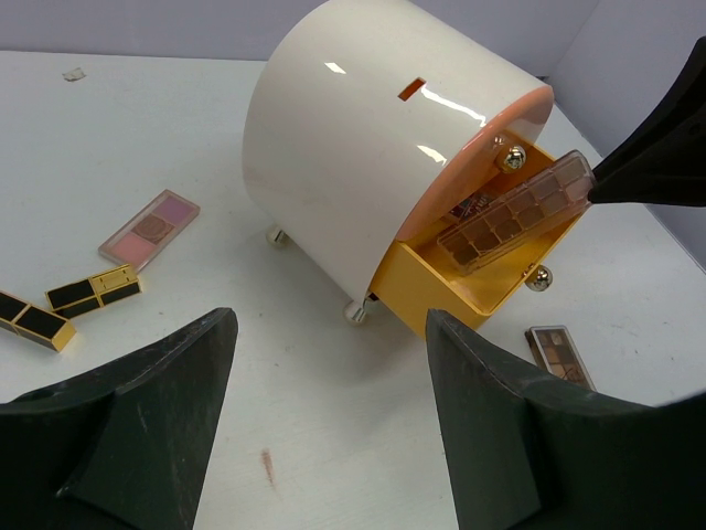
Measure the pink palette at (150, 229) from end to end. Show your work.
Real size ≈ 10.5 cm
Endpoints: (116, 262), (184, 197)
Apparent size = √((184 - 116)² + (262 - 197)²) = 94 px
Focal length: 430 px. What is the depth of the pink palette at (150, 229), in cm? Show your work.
Depth = focal length · real size / apparent size = 430 · 10.5 / 94 = 48.0 cm
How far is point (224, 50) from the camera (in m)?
0.66
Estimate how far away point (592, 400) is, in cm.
7.2
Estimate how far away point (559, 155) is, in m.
0.74
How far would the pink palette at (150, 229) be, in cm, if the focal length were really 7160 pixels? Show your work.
Depth = focal length · real size / apparent size = 7160 · 10.5 / 94 = 799.8 cm
